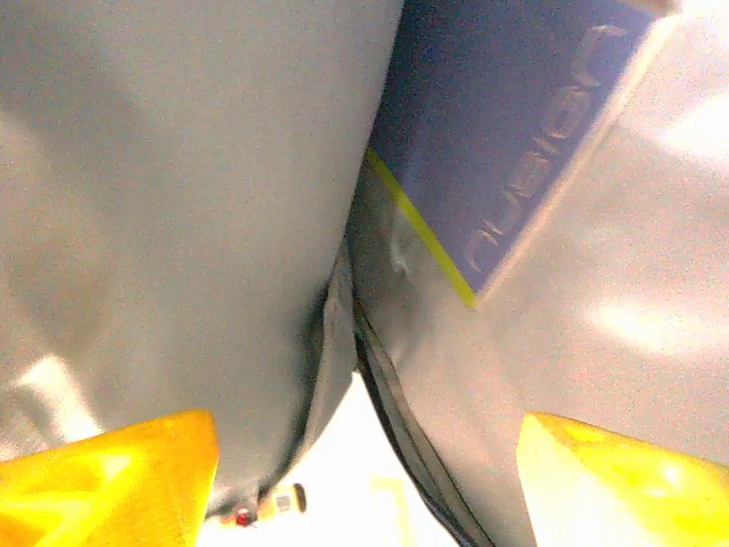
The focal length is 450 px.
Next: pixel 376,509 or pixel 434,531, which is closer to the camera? It's pixel 434,531.
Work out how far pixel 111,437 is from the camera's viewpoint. About 7.8cm from the camera.
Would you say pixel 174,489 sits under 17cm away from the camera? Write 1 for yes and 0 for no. 1
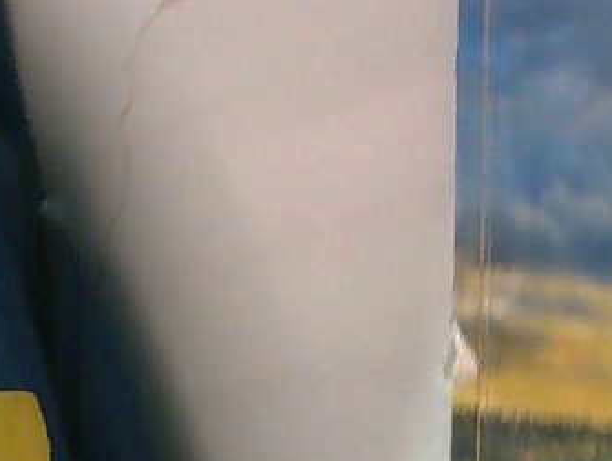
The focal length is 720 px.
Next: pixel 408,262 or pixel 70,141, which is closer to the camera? It's pixel 408,262.
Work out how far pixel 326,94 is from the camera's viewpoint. About 19.6cm from the camera.
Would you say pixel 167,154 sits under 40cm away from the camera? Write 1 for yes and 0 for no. 1
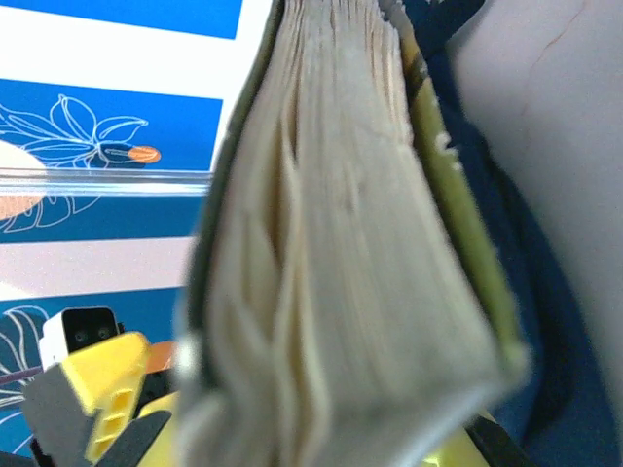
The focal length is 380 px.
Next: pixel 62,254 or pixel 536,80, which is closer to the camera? It's pixel 536,80.
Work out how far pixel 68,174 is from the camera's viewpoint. About 76.3cm from the camera.
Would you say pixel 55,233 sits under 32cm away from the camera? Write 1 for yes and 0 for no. 0
